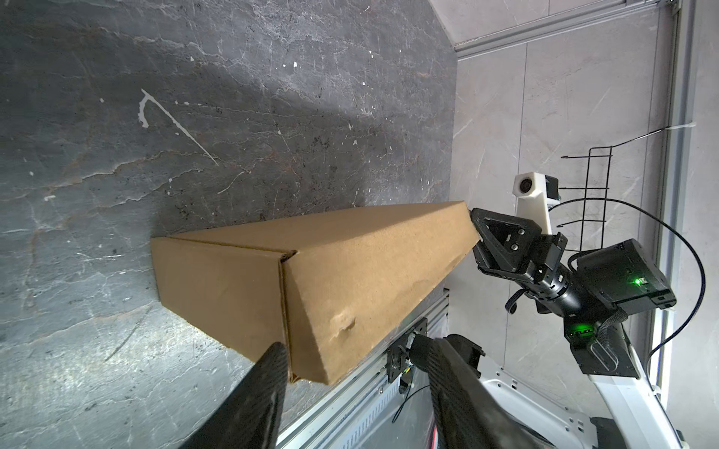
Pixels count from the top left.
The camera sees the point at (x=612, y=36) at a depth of 61.5 cm.
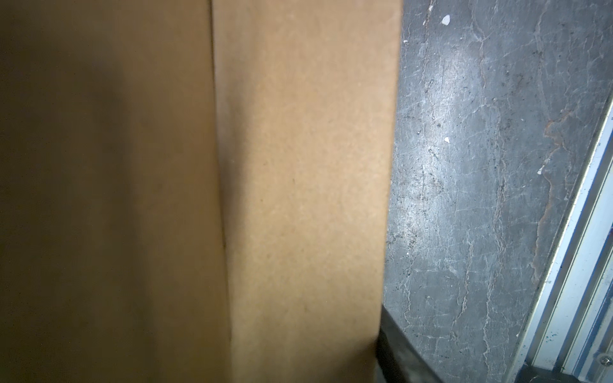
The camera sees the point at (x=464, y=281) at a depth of 22.8 cm.
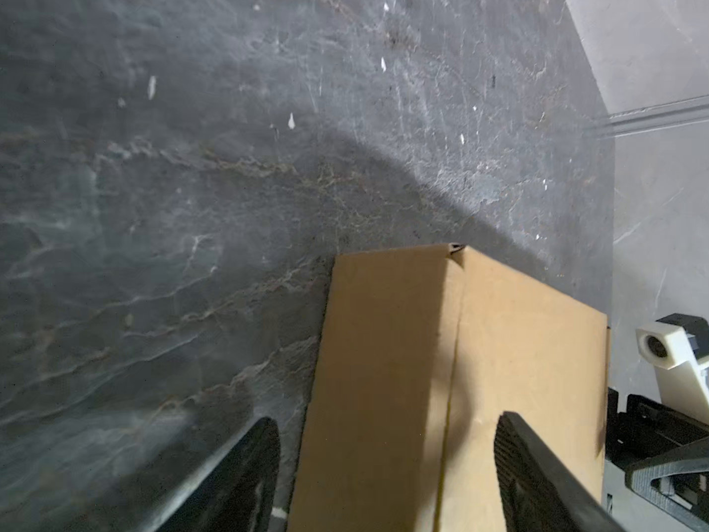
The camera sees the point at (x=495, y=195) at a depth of 22.6 cm.
